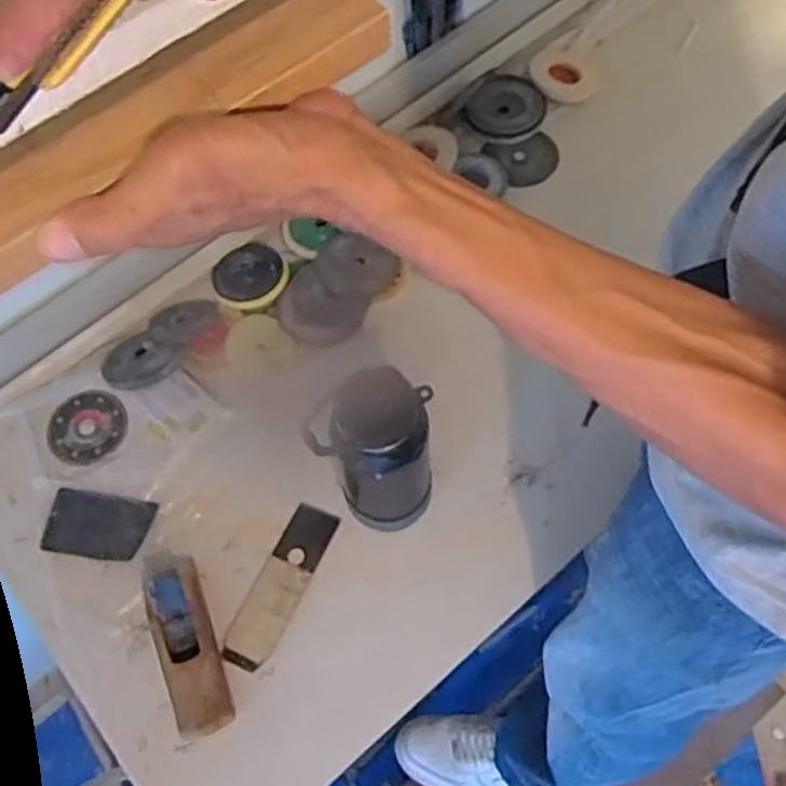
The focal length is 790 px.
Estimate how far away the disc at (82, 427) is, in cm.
90.7
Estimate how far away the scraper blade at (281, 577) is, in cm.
82.1
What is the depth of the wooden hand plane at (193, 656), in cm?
77.6
